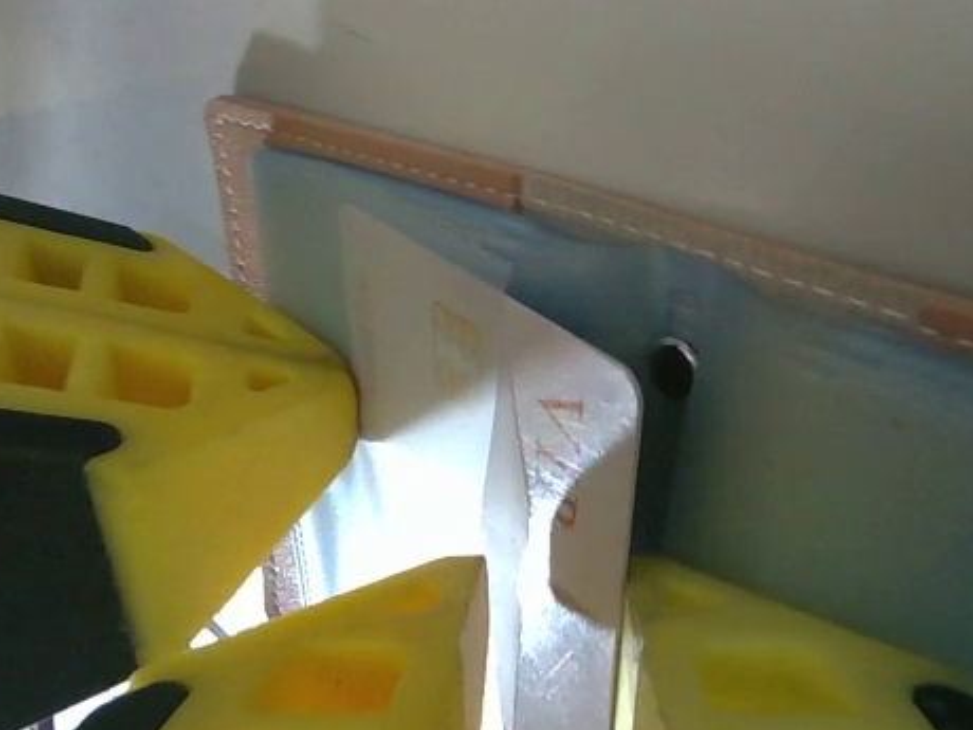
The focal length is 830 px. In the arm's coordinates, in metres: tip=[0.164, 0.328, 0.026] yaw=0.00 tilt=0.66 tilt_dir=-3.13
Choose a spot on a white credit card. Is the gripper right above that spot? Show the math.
White credit card: pixel (502, 424)
Going straight down, the gripper lands at: (549, 595)
Error right in the picture ≈ -0.007 m
Error up in the picture ≈ 0.019 m
Picture right, in the arm's axes = (cos(yaw), sin(yaw)) = (cos(0.00), sin(0.00)) = (1.000, 0.000)
Picture up, in the arm's axes = (-sin(yaw), cos(yaw)) = (0.000, 1.000)
Move = error right × picture right + error up × picture up = -0.007 × (1.000, 0.000) + 0.019 × (0.000, 1.000) = (-0.007, 0.019) m
Target = tip + move = (0.164, 0.328) + (-0.007, 0.019) = (0.157, 0.347) m
Length of the move = √((-0.007)² + 0.019²) = 0.02025 m
Lined up (within 0.02 m)? 0.02025 ≥ 0.02, so no
